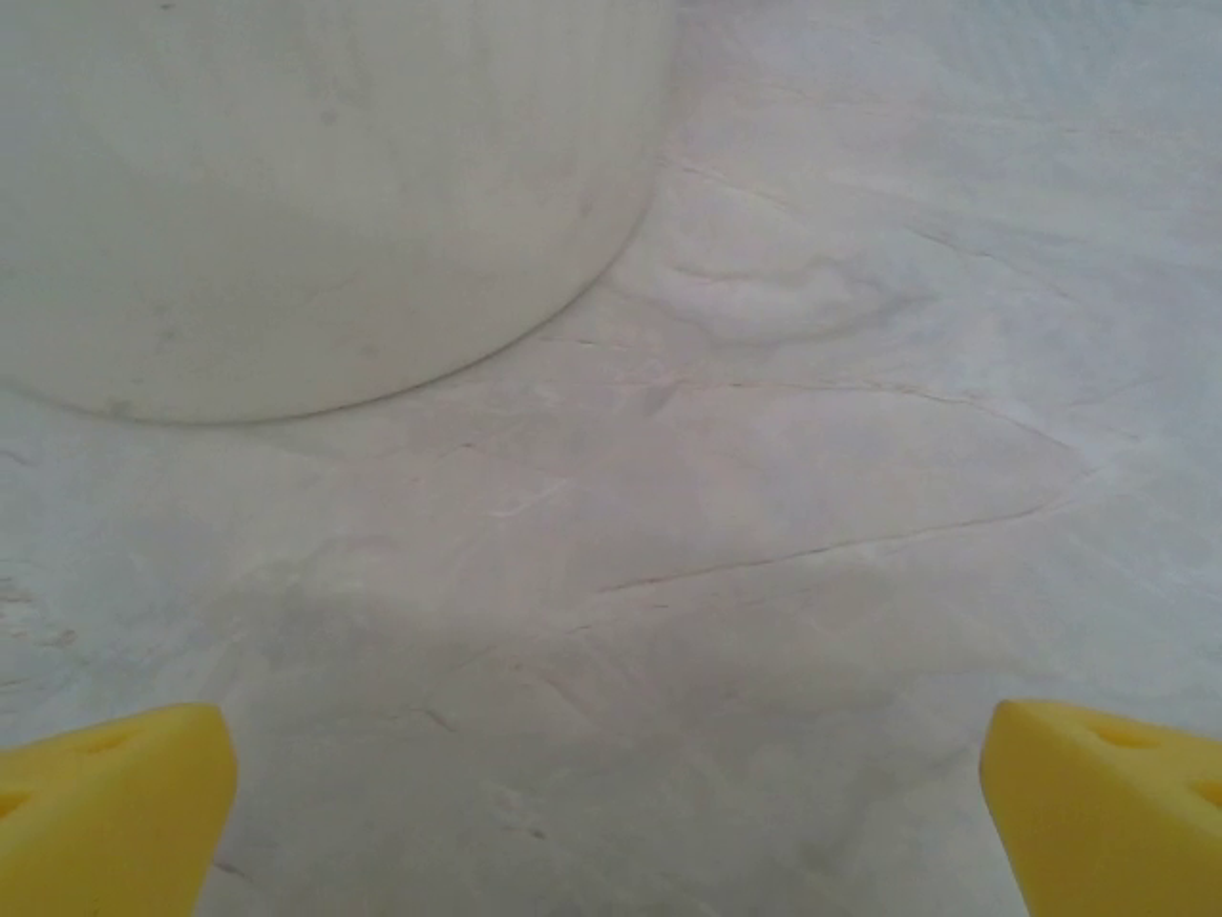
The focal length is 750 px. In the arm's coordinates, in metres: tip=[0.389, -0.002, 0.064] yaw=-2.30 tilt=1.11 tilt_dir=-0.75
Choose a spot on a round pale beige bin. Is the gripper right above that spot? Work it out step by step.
Round pale beige bin: at (277, 209)
Going straight down, the gripper lands at: (595, 823)
Gap right in the picture ≈ -0.057 m
Gap up in the picture ≈ 0.086 m
Picture right, in the arm's axes = (cos(yaw), sin(yaw)) = (cos(-2.30), sin(-2.30)) = (-0.666, -0.746)
Picture up, in the arm's axes = (-sin(yaw), cos(yaw)) = (0.746, -0.666)
Move = gap right · picture right + gap up · picture up = -0.057 · (-0.666, -0.746) + 0.086 · (0.746, -0.666) = (0.102, -0.015) m
Goal = tip + move = (0.389, -0.002) + (0.102, -0.015) = (0.491, -0.017) m
Distance to move = √(0.102² + (-0.015)²) = 0.103 m
Lined up (within 0.02 m)? 0.103 ≥ 0.02, so no
